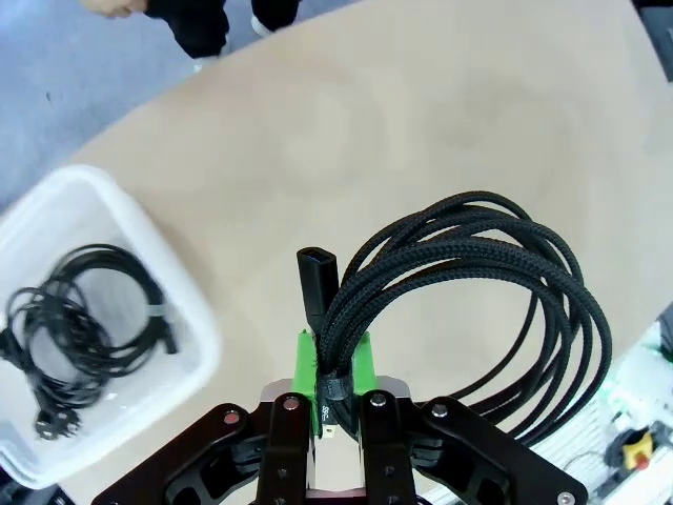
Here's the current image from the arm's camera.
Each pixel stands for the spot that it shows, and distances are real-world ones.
dist the spot at pixel (175,137) to the spot at pixel (32,119) = 1.32 m
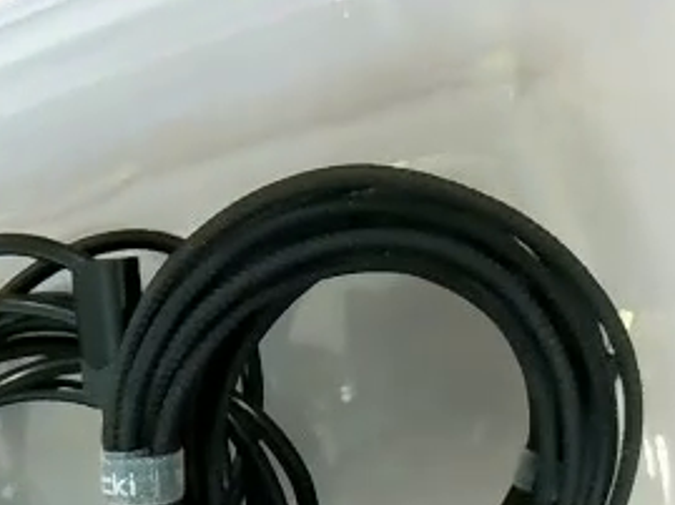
dist the spot at pixel (214,383) to the spot at pixel (48,393) = 0.06 m
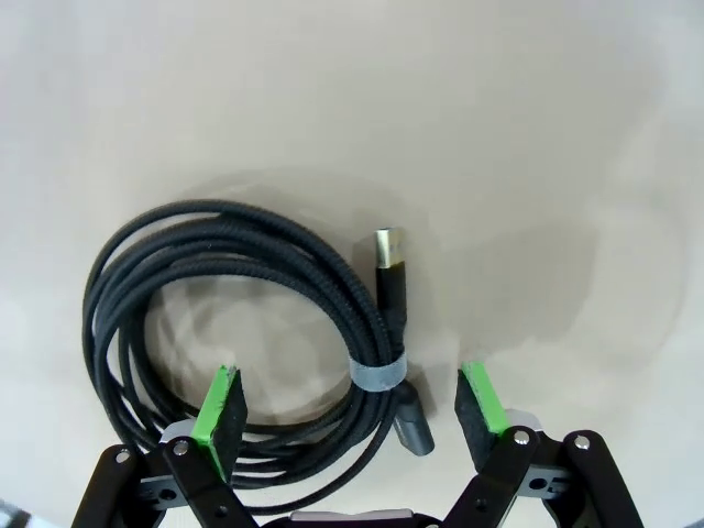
dist the spot at pixel (606,161) to the spot at pixel (47,267) = 0.23 m
